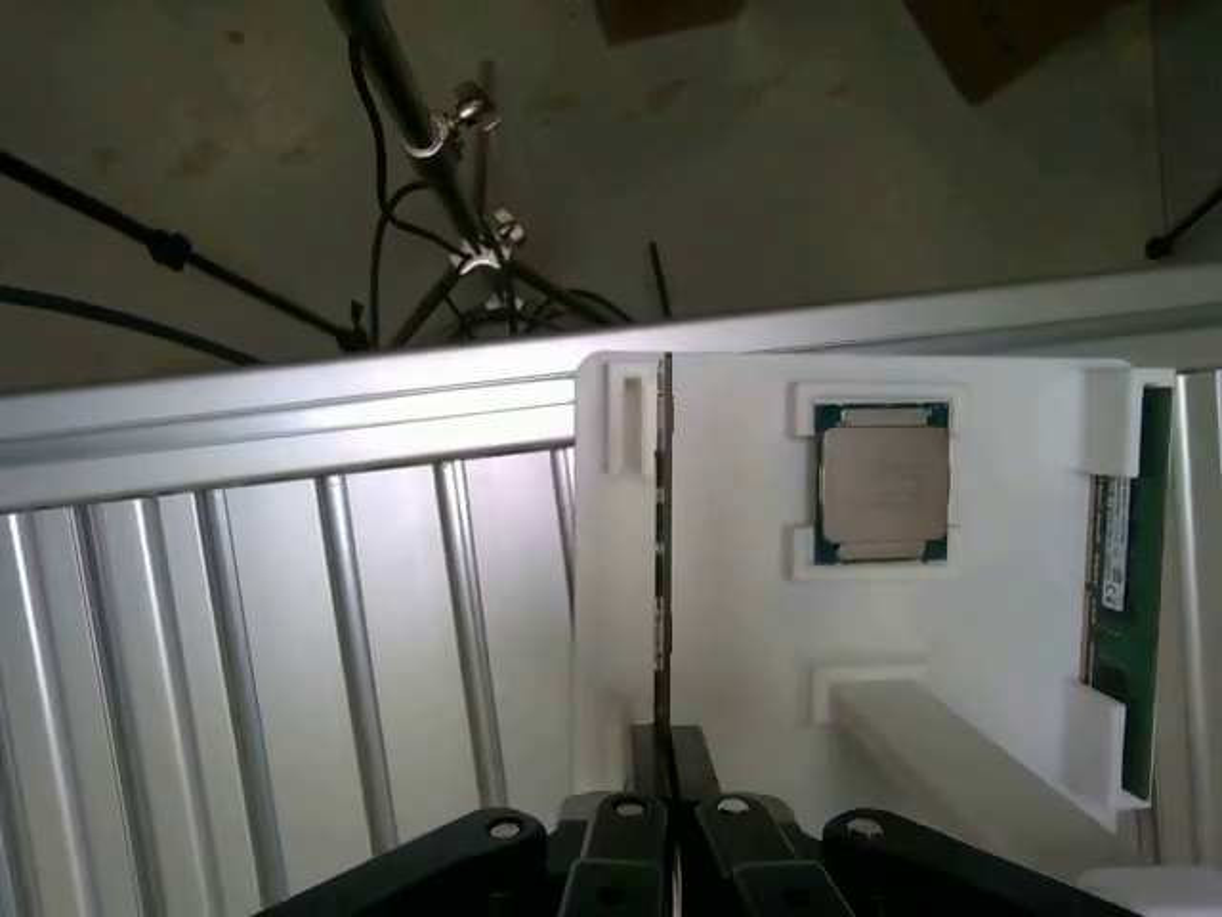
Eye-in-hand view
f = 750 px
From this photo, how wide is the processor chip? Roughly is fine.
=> 44 mm
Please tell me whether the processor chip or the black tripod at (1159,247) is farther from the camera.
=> The black tripod
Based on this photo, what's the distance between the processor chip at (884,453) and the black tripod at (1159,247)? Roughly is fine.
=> 1212 mm
